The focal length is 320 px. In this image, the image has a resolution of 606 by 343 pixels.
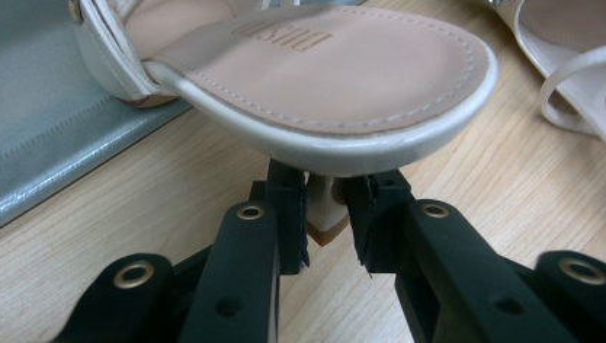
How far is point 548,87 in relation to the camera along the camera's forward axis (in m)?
0.159

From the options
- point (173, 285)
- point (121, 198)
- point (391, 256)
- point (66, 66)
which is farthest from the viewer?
point (66, 66)

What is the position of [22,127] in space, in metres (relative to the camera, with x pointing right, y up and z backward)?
(-0.130, 0.021, -0.145)

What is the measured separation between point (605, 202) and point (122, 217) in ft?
0.764

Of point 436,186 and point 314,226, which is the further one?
point 436,186

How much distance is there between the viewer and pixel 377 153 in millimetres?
67

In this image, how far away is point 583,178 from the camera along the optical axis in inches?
6.46

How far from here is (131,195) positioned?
0.140 m

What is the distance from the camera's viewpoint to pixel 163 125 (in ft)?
0.507

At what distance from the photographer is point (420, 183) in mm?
155

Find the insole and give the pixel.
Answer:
(321, 69)

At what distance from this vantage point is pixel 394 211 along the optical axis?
0.083 meters

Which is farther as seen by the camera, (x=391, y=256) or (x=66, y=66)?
(x=66, y=66)

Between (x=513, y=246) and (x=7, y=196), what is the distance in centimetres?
22.2

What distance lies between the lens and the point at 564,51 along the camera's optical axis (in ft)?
0.637

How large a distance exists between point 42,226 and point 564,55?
29.2 centimetres

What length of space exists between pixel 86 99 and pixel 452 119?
164mm

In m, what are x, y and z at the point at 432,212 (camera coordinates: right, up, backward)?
(0.032, -0.010, -0.077)
